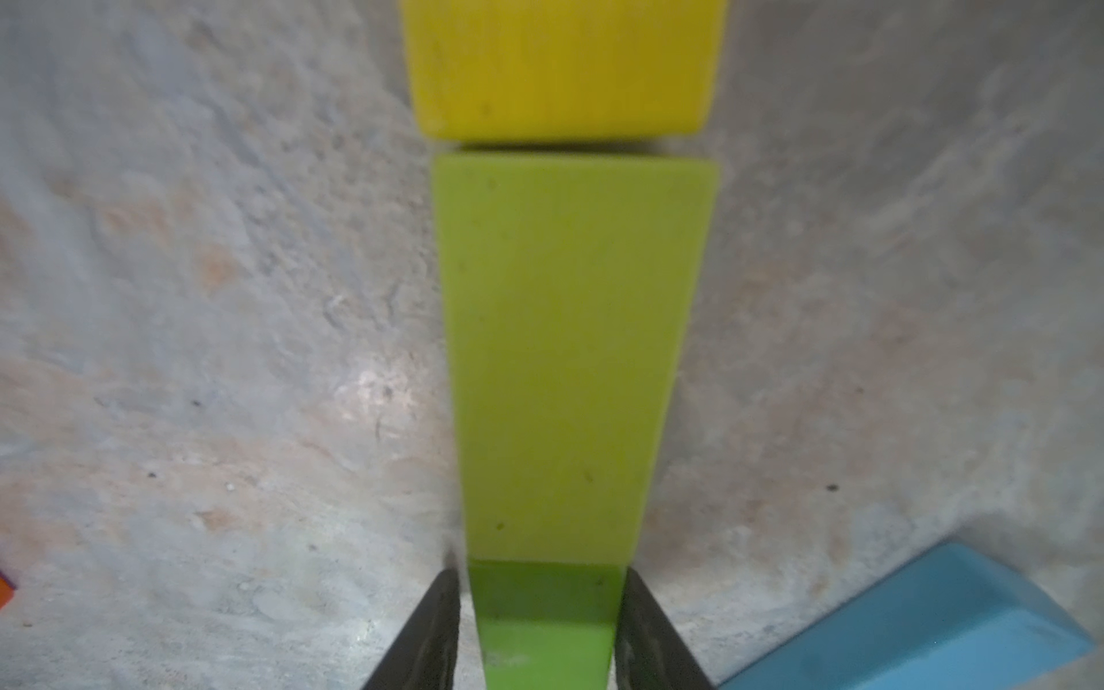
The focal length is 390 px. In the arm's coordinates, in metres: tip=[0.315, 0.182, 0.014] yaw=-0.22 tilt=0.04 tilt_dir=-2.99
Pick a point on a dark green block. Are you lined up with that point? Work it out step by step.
Dark green block: at (543, 628)
Going straight down, the gripper lands at: (537, 586)
Offset right in the image ≈ 0.002 m
Offset up in the image ≈ 0.008 m (as if seen from straight overhead; perspective puts the point's pixel below the landing spot)
Image right, in the arm's axes = (cos(yaw), sin(yaw)) = (cos(-0.22), sin(-0.22)) = (0.976, -0.218)
Image up, in the arm's axes = (-sin(yaw), cos(yaw)) = (0.218, 0.976)
Move = offset right × image right + offset up × image up = 0.002 × (0.976, -0.218) + 0.008 × (0.218, 0.976) = (0.004, 0.007) m
New position = tip + move = (0.315, 0.182) + (0.004, 0.007) = (0.319, 0.189) m
Distance to move = √(0.004² + 0.007²) = 0.008 m
Lined up (within 0.02 m)? 0.008 < 0.02, so yes
